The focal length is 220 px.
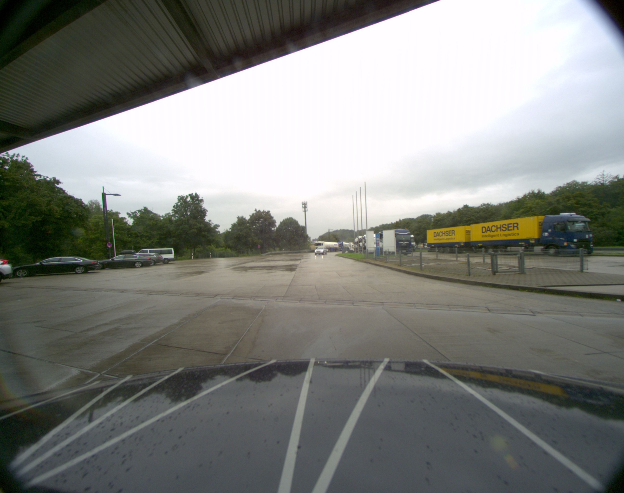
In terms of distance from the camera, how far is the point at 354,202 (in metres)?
36.5

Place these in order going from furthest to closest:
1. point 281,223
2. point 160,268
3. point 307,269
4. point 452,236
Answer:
point 281,223 > point 452,236 > point 160,268 > point 307,269

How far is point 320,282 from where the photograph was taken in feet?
33.5

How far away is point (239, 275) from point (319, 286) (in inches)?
262

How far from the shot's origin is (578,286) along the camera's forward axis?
22.7 ft

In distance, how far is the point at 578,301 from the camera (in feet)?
18.5

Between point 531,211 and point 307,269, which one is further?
point 531,211

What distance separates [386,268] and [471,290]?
720cm

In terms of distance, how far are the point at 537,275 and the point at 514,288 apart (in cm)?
326

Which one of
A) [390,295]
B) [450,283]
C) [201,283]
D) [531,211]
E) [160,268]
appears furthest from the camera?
[531,211]

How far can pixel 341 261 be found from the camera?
23.1m

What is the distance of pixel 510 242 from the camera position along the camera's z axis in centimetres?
2437

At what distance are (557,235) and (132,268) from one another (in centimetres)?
4181

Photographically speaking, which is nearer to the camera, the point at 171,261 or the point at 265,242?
the point at 171,261

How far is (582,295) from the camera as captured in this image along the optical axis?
581 cm

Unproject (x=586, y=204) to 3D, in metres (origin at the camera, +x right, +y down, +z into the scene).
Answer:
(42.35, -6.84, 34.00)

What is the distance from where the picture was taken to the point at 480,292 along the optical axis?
23.7 ft

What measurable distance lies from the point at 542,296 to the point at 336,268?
445 inches

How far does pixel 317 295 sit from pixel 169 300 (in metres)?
5.18

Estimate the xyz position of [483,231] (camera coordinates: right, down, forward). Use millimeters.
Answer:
(21462, -2245, 27595)

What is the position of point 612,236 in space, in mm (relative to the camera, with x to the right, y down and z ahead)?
(40581, -1676, 29673)

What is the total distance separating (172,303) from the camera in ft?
23.2

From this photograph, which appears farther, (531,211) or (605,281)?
(531,211)
